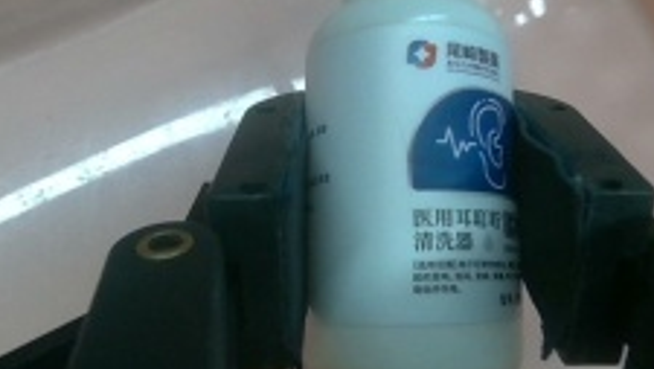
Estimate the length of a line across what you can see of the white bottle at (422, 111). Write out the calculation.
True span ≈ 3.0 cm
Edges: (306, 111), (513, 111)
Apparent span = 513 - 306 = 207 px
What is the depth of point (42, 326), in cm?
12.1
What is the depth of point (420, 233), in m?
0.082
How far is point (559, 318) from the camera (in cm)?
8.0
